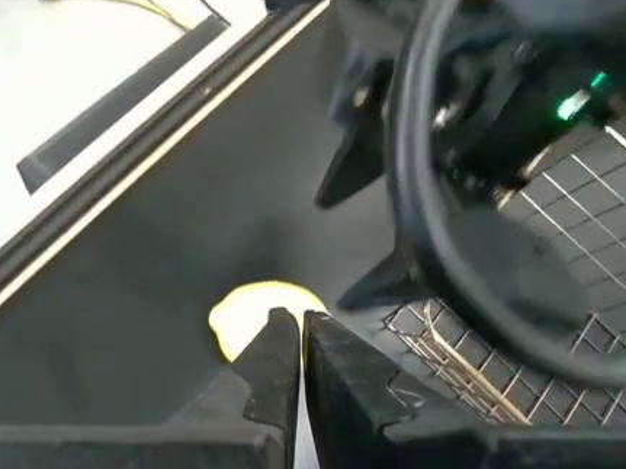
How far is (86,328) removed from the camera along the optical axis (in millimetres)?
342

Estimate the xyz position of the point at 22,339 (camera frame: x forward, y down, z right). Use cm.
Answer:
(32.7, 7.9, -21.8)

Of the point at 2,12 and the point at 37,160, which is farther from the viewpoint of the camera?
the point at 2,12

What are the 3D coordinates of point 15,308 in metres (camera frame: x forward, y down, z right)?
(0.331, 0.056, -0.227)

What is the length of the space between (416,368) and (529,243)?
248 millimetres

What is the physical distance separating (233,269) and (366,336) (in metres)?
0.127

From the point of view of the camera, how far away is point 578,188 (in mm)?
512

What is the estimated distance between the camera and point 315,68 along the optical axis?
46.8 cm

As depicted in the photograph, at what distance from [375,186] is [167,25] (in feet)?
3.902

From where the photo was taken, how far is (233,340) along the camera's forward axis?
35.7 cm

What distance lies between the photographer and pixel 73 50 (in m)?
1.258

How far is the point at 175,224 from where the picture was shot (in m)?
0.385

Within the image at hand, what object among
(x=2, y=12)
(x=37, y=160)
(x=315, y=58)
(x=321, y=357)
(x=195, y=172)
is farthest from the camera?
(x=2, y=12)

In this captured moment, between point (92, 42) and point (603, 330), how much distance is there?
4.480ft

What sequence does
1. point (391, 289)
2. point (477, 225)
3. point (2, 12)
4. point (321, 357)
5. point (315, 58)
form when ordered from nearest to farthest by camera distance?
1. point (321, 357)
2. point (477, 225)
3. point (391, 289)
4. point (315, 58)
5. point (2, 12)

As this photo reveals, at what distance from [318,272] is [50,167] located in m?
0.502

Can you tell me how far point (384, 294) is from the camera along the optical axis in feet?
0.762

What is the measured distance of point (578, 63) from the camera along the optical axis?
6.85 inches

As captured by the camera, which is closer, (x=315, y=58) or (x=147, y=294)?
(x=147, y=294)

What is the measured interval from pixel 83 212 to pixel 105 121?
42.2cm

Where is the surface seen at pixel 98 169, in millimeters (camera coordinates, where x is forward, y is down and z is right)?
(370, -54, -177)

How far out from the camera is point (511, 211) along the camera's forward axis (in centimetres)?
48.3
